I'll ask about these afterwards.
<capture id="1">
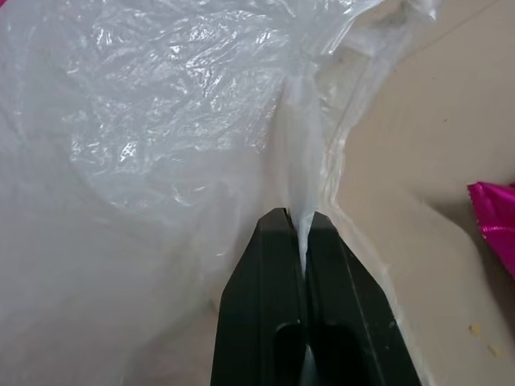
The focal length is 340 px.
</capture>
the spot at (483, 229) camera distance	19.5 cm
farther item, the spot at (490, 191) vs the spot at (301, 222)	the spot at (490, 191)
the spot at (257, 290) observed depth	6.2 cm
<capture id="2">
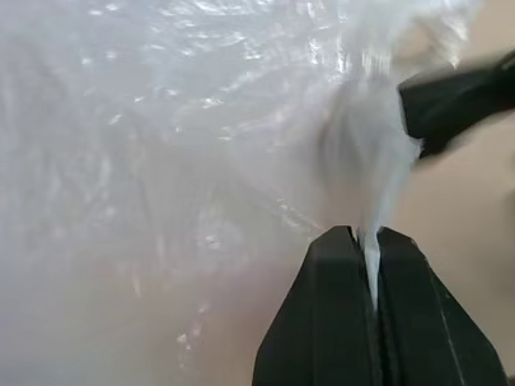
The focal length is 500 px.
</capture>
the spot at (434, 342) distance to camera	6.1 cm
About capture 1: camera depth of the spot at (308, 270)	6.5 cm
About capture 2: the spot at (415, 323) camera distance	6.3 cm
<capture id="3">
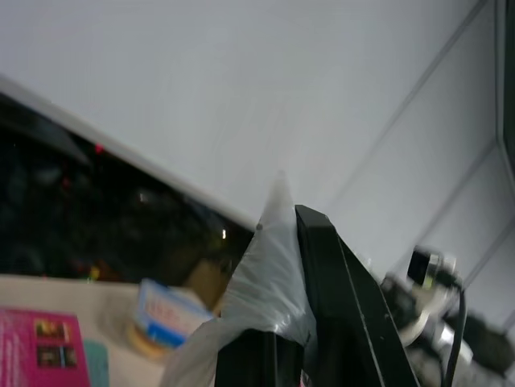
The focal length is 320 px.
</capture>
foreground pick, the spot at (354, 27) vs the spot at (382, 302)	the spot at (382, 302)
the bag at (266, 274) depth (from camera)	6.7 cm
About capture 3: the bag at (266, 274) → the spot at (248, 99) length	78.0 cm
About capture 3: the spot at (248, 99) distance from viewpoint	80.2 cm
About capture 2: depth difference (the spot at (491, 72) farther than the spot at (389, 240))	5.1 cm
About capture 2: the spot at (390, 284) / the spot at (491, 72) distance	8.7 cm
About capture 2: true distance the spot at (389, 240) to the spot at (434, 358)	2.3 cm
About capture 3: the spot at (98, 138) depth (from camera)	67.5 cm
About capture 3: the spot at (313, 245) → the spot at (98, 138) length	71.3 cm
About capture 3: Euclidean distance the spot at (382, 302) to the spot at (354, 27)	92.8 cm
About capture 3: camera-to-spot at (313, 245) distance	7.0 cm
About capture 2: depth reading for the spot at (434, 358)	5.9 cm
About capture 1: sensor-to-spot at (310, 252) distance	6.8 cm
